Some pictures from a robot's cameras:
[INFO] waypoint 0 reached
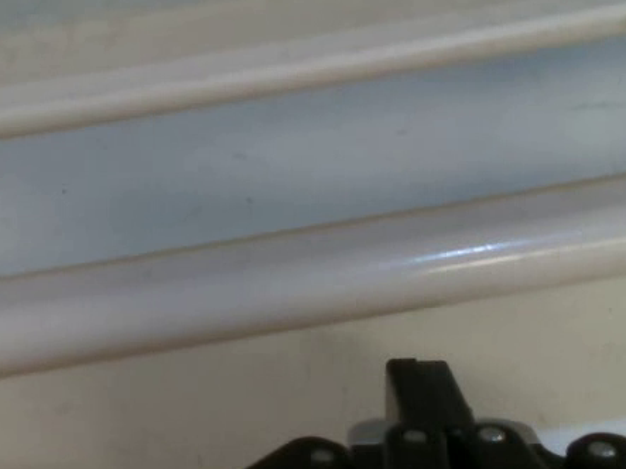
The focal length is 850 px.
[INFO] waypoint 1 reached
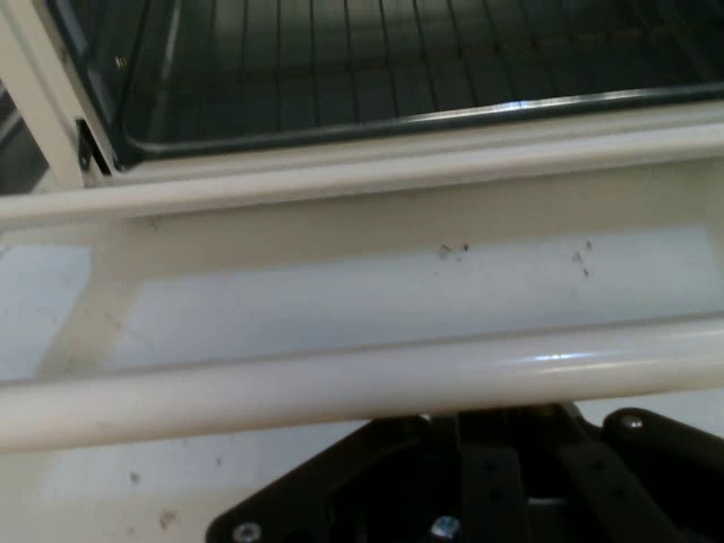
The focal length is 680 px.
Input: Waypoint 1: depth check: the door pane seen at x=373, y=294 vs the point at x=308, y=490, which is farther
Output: door pane seen at x=373, y=294
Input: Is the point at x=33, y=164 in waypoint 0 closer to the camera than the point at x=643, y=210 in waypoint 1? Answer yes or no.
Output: Yes.
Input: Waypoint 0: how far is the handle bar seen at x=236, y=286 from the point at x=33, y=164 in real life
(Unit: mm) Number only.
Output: 158
